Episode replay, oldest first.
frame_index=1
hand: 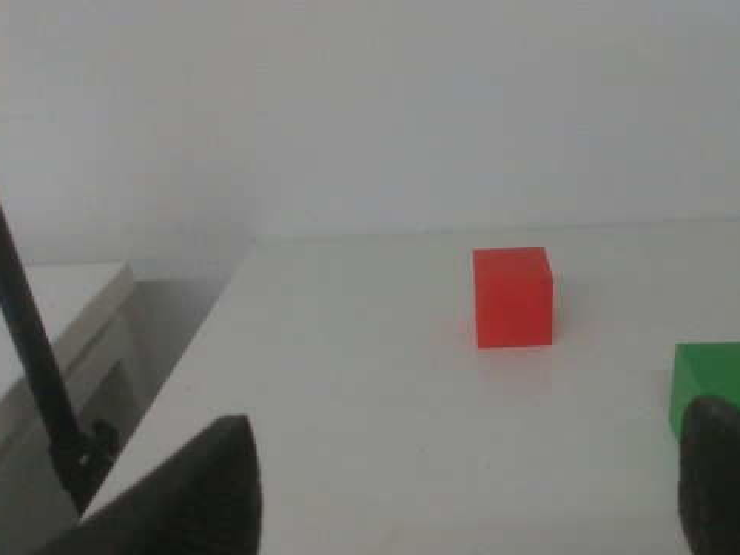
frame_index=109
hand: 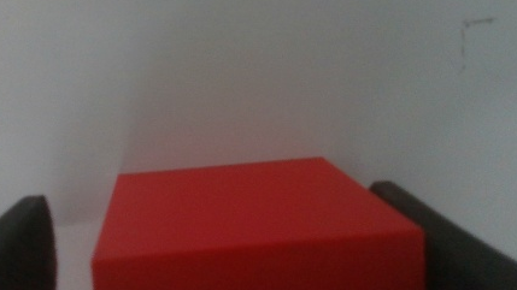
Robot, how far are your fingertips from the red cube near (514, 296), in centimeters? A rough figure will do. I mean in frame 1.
34 cm

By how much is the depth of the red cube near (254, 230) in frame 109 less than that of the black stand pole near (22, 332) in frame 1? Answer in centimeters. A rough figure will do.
31 cm

